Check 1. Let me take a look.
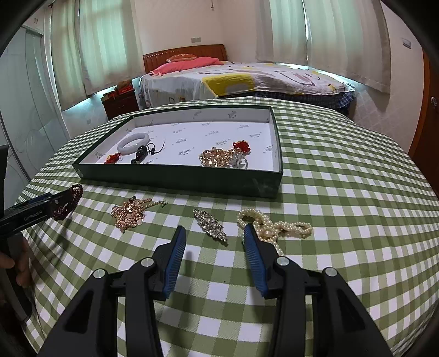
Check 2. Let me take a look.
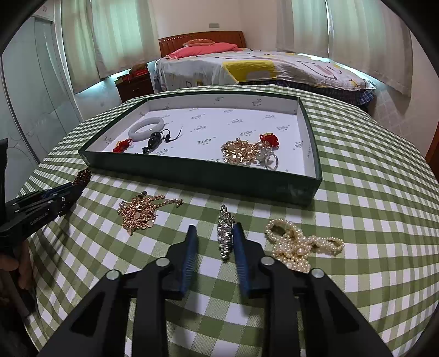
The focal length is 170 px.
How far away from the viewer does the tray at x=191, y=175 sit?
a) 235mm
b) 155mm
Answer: b)
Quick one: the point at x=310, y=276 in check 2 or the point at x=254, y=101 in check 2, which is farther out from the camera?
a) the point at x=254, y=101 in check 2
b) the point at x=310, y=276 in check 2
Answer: a)
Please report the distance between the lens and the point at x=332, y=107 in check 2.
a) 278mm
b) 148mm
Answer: a)
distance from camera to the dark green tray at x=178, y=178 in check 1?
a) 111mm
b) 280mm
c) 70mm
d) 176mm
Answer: d)
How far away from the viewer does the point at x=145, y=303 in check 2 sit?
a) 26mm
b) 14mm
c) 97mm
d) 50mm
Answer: d)
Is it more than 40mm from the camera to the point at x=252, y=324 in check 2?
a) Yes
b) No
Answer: a)
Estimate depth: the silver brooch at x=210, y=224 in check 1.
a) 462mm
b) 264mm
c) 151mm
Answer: c)
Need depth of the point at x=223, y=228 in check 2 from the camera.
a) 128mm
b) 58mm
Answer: a)
